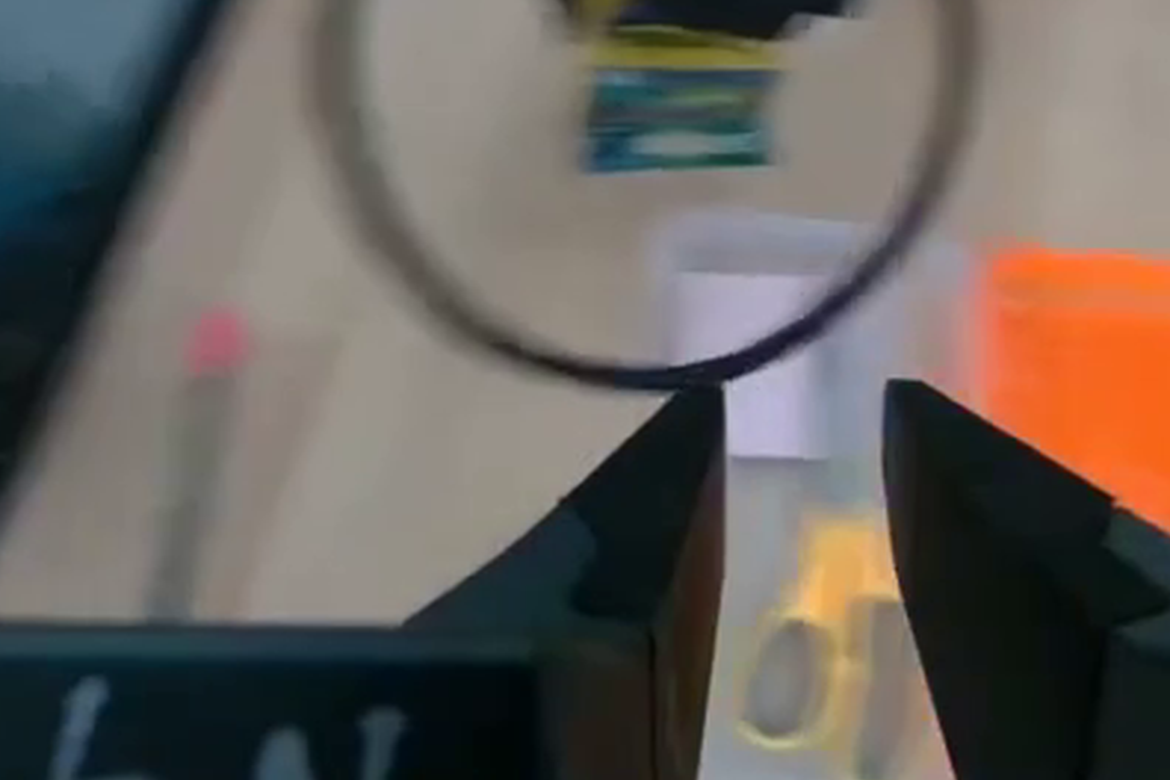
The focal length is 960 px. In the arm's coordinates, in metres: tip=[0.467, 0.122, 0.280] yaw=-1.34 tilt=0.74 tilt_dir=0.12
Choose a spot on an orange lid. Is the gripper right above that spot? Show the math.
Orange lid: pixel (1138, 376)
Going straight down, the gripper lands at: (662, 576)
Error right in the image ~ 0.208 m
Error up in the image ~ 0.085 m
Image right, in the arm's axes = (cos(yaw), sin(yaw)) = (cos(-1.34), sin(-1.34)) = (0.229, -0.973)
Image up, in the arm's axes = (-sin(yaw), cos(yaw)) = (0.973, 0.229)
Move = error right * image right + error up * image up = 0.208 * (0.229, -0.973) + 0.085 * (0.973, 0.229) = (0.130, -0.183) m
Target = tip + move = (0.467, 0.122) + (0.130, -0.183) = (0.597, -0.061) m
Distance to move = sqrt(0.130**2 + (-0.183)**2) = 0.224 m
Lined up (within 0.02 m)? 0.224 >= 0.02, so no
